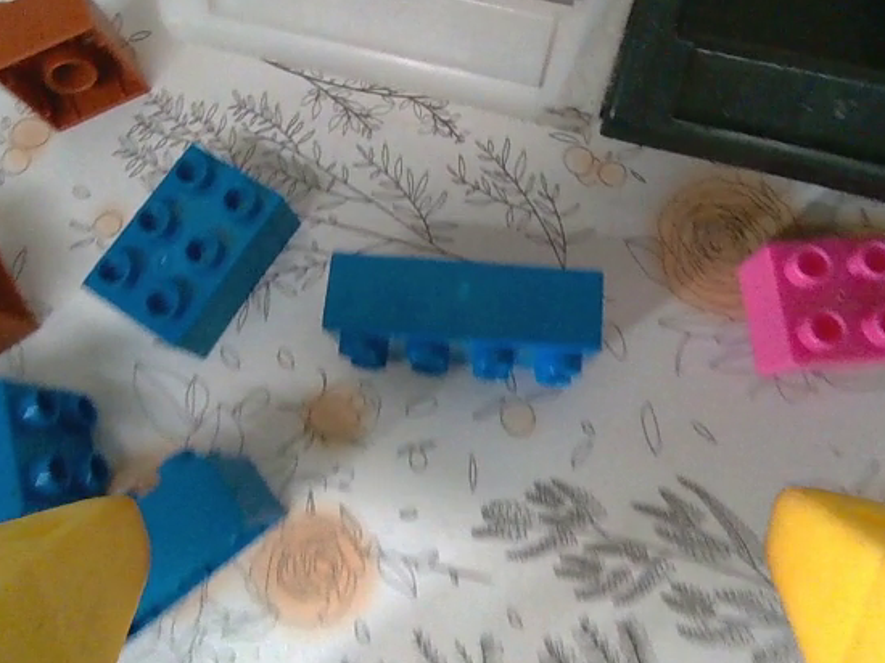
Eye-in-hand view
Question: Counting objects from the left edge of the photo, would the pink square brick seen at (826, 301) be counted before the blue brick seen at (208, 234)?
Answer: no

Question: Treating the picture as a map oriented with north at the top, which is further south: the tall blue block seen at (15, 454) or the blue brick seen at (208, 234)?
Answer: the tall blue block

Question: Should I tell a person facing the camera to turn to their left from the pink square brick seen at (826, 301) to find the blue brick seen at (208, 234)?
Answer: no

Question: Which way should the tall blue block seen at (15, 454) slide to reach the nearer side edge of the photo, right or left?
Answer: left

